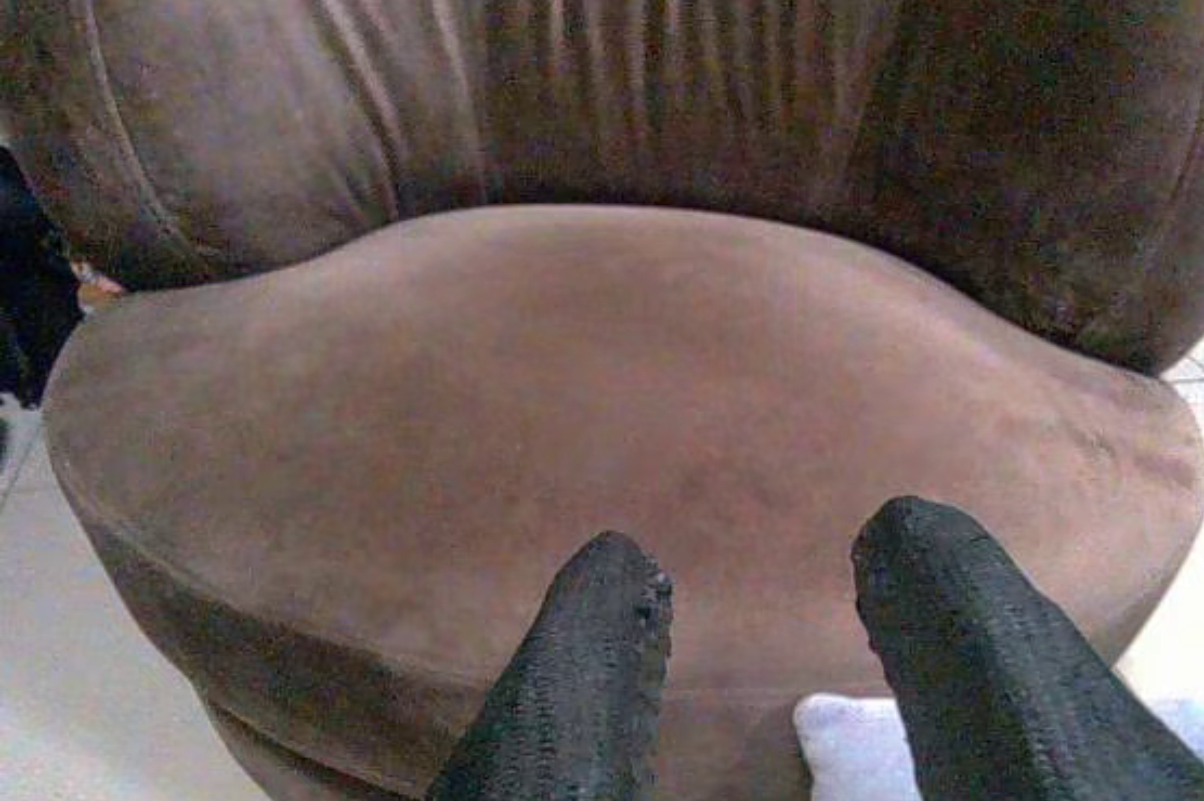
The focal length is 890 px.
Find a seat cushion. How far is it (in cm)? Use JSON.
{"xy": [334, 466], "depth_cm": 46.0}
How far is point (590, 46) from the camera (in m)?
0.726
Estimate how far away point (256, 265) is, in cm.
63.5
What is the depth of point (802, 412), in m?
0.515
